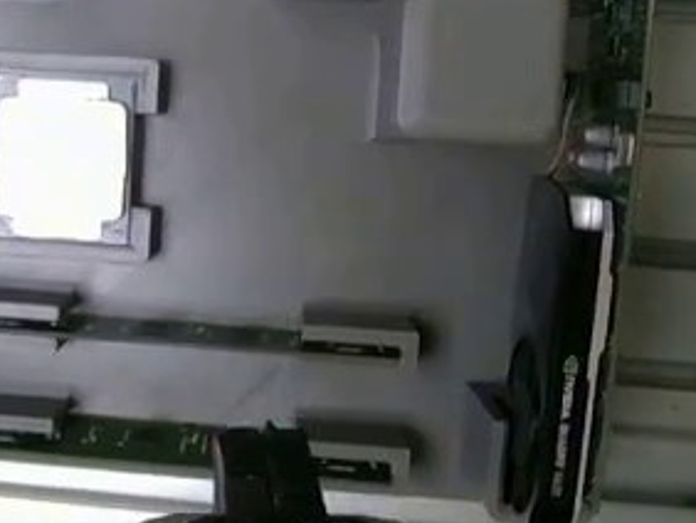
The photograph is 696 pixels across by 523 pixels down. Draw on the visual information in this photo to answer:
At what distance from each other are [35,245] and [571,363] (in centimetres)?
16.2

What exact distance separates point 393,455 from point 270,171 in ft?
0.31

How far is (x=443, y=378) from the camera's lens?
0.32m

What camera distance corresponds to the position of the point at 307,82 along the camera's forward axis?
307 mm

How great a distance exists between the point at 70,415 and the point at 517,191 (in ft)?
0.53

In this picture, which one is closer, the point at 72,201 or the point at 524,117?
the point at 524,117

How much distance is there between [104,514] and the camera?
1.088ft

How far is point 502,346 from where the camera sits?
1.057 feet

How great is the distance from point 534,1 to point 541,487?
0.13m

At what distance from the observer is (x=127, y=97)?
0.965 ft

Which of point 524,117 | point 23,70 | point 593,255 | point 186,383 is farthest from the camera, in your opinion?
point 186,383

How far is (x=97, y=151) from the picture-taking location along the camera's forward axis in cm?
29.3

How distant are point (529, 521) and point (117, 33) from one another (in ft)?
0.61

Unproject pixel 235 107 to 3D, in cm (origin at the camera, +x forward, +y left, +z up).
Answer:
(30.7, 3.6, 4.9)

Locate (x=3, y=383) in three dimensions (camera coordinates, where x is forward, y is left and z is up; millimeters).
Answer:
(314, 114, -41)

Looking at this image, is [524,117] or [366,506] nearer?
[524,117]

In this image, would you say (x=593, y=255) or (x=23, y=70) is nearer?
(x=593, y=255)

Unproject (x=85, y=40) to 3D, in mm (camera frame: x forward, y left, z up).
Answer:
(301, 84, 71)

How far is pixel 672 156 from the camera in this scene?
0.33m

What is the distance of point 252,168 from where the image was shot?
310 mm

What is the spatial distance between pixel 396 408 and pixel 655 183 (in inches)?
4.35

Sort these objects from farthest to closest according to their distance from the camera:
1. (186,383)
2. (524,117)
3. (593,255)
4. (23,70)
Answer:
(186,383) > (23,70) > (593,255) > (524,117)

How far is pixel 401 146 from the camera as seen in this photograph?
0.31 metres
